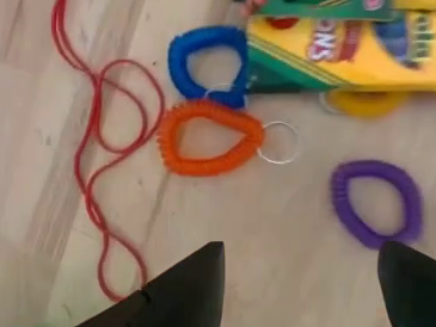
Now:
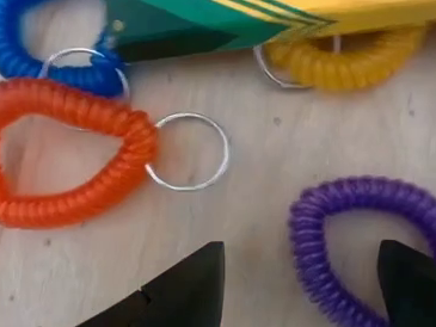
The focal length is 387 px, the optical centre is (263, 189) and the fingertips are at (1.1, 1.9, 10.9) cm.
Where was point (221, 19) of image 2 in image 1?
[306, 80]
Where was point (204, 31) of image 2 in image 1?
[297, 85]
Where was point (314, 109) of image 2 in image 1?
[348, 124]
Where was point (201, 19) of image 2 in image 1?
[296, 79]
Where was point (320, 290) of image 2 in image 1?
[344, 216]
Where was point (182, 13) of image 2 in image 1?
[287, 75]
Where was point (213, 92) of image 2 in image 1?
[293, 111]
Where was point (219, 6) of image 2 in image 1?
[305, 74]
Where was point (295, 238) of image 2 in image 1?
[332, 189]
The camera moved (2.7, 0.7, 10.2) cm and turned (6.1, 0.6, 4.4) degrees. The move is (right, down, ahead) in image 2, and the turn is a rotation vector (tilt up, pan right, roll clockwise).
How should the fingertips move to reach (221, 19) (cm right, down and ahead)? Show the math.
Match in image 1: (306, 80)
Lens distortion: small
Corrected for the turn = (306, 80) rotated by (-6.1, -0.6, -4.4) degrees = (294, 121)
Disparity in y = 121 - 19 = 102 px
Pixels from centre = 121 - 189 = -68 px
Depth = (focal length * move down - pixels from centre * move ahead) / disparity = (387 * 0.7 - (-68) * 10.2) / 102 = (270.9 - (-693.6)) / 102 = 964.5 / 102 = 9.5 cm
Right of the camera = (x - centre x) * depth / focal length = (221 - 263) * 9.5 / 387 = -1.0 cm
Down from the camera = (y - centre y) * depth / focal length = (19 - 189) * 9.5 / 387 = -4.2 cm
From the fingertips = (right, down, depth) - fingertips = (-1.0, -4.2, 9.5) - (1.1, 1.9, 10.9) = (-2.1, -6.1, -1.4) cm
If I closed now, would that point be between the fingertips? no
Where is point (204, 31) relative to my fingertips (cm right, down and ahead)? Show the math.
Match in image 1: (297, 85)
Lens distortion: small
Corrected for the turn = (297, 85) rotated by (-6.1, -0.6, -4.4) degrees = (286, 126)
Disparity in y = 126 - 31 = 95 px
Pixels from centre = 126 - 189 = -63 px
Depth = (focal length * move down - pixels from centre * move ahead) / disparity = (387 * 0.7 - (-63) * 10.2) / 95 = (270.9 - (-642.6)) / 95 = 913.5 / 95 = 9.6 cm
Right of the camera = (x - centre x) * depth / focal length = (204 - 263) * 9.6 / 387 = -1.5 cm
Down from the camera = (y - centre y) * depth / focal length = (31 - 189) * 9.6 / 387 = -3.9 cm
From the fingertips = (right, down, depth) - fingertips = (-1.5, -3.9, 9.6) - (1.1, 1.9, 10.9) = (-2.6, -5.8, -1.3) cm
If I closed now, would that point be between the fingertips? no
